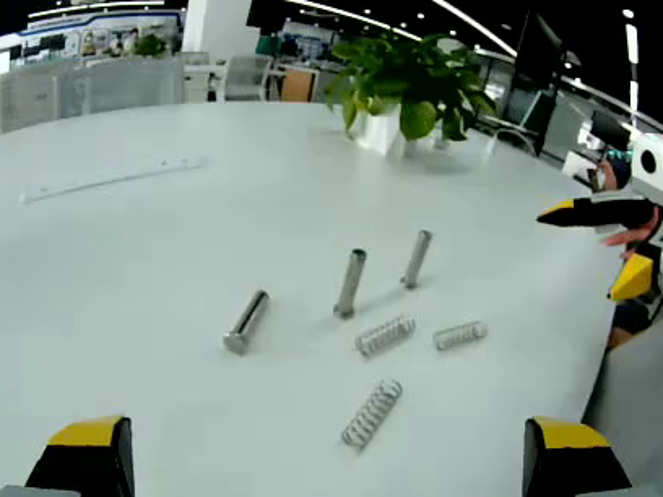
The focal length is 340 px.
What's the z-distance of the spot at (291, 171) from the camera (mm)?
About 543 millimeters from the camera.
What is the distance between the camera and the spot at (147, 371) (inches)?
8 inches or so.
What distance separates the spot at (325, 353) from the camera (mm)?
About 238 millimeters.
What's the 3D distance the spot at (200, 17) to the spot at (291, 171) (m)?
They're about 5.48 meters apart.
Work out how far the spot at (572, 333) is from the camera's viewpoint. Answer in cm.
The camera is 31 centimeters from the spot at (572, 333).
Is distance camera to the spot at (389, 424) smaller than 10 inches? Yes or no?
Yes
